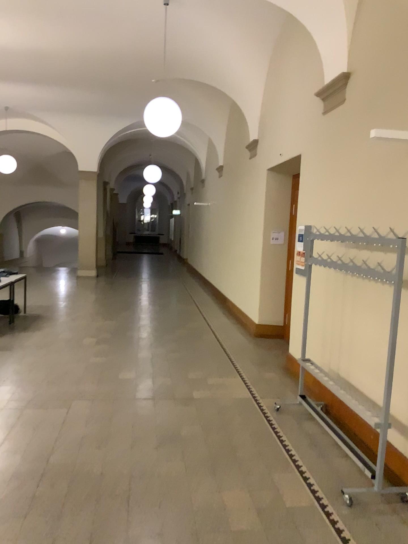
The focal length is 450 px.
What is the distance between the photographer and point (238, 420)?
161 inches

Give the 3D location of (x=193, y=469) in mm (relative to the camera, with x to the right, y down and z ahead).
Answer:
(-71, 1469, 3250)

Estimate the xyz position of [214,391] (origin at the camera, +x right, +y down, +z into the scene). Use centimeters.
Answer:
(12, 131, 473)

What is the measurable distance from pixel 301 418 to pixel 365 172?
7.51ft

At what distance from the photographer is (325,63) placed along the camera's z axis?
4520mm

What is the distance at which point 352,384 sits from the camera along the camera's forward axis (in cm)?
386

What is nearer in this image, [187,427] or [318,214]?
[187,427]

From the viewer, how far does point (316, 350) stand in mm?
4492

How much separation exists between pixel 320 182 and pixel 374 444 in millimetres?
2688

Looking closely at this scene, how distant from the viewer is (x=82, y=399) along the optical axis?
439 cm

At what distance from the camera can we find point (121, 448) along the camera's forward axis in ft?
11.5

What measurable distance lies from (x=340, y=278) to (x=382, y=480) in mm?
1823

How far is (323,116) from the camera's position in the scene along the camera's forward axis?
4.75 metres

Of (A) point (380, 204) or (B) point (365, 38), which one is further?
(B) point (365, 38)

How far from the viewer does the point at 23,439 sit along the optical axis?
11.6 ft

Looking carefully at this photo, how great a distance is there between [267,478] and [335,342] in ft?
5.38

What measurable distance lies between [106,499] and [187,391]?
191cm

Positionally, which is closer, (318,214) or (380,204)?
(380,204)

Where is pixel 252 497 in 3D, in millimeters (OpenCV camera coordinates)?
(327, 1522, 2965)

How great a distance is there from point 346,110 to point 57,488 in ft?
12.9

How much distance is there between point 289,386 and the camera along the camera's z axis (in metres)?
4.96

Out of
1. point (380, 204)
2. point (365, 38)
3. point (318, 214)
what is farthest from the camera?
point (318, 214)

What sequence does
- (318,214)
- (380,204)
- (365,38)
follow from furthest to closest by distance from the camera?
1. (318,214)
2. (365,38)
3. (380,204)
